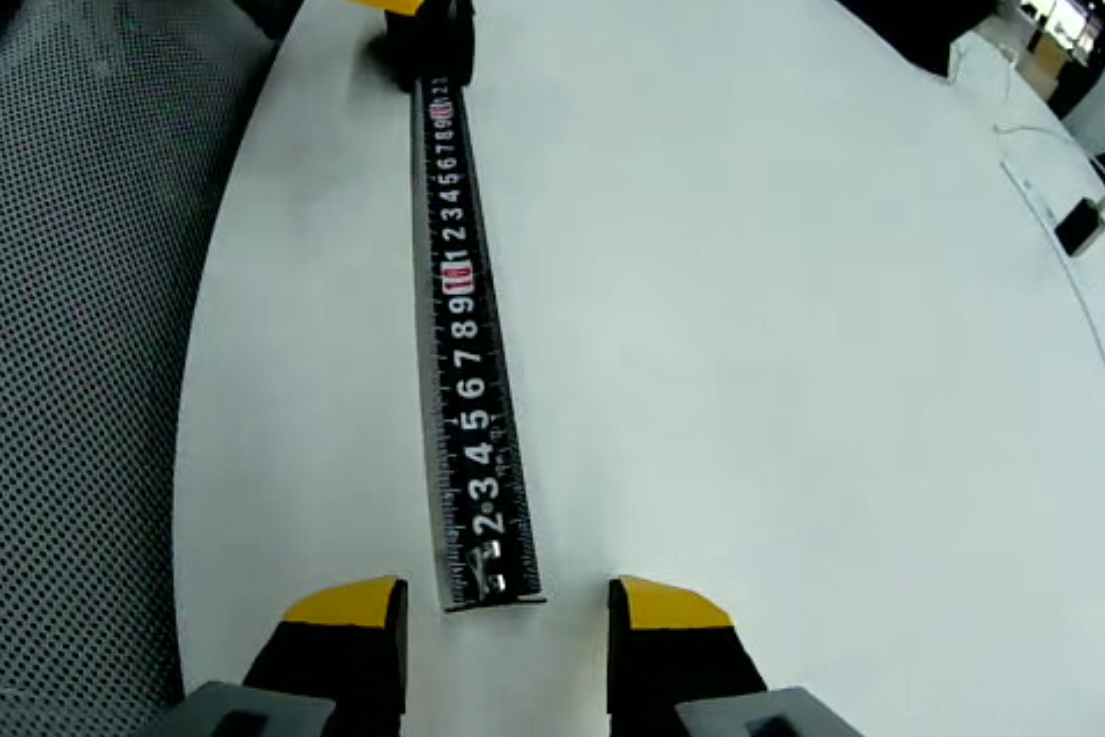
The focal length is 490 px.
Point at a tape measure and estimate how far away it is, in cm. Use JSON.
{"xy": [480, 501], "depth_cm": 13.1}
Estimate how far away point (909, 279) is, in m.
0.174
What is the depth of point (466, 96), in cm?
22.4
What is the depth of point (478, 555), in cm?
12.2
